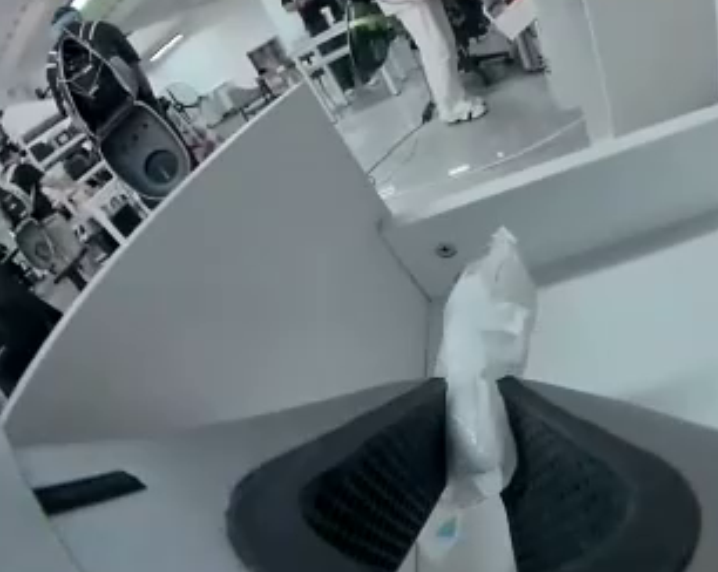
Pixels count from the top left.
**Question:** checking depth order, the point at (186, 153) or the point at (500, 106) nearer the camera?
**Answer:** the point at (186, 153)

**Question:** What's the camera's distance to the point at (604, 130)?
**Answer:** 0.89 meters

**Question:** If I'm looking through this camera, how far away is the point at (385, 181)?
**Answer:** 1.84 meters

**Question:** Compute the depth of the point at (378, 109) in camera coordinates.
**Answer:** 2.86 meters

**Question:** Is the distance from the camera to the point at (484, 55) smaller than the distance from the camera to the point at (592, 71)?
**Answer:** no

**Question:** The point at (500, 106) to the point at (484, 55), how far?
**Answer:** 0.87 meters

